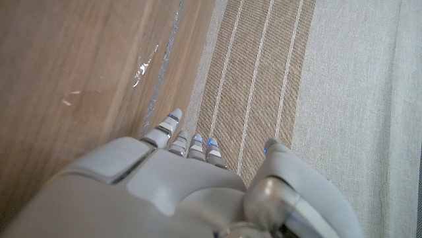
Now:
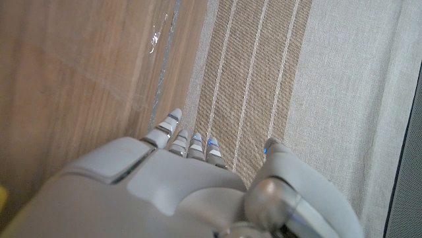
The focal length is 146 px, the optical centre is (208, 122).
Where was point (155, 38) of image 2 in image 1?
[141, 69]
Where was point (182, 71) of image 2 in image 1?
[178, 99]
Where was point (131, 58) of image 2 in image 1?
[105, 94]
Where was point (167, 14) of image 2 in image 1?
[158, 45]
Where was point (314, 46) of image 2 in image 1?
[315, 75]
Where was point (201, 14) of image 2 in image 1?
[200, 43]
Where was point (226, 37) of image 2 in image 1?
[225, 65]
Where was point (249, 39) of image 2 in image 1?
[248, 67]
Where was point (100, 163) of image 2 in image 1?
on the gripper
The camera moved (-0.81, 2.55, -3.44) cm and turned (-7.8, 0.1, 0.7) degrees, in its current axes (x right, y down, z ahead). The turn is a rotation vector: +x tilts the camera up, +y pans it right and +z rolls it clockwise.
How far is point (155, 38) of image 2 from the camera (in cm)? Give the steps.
Same point in image 1: (141, 69)
Lens distortion: small, but non-square pixels can throw off triangulation
Depth ≈ 20.4 cm
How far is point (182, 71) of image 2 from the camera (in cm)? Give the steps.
Same point in image 1: (178, 99)
Lens distortion: small
With the camera's turn undone = (178, 99) rotated by (7.8, -0.1, -0.7) degrees = (176, 78)
Disparity in y = 78 − 71 = 7 px, too small to triangulate
Depth ≈ 39.3 cm
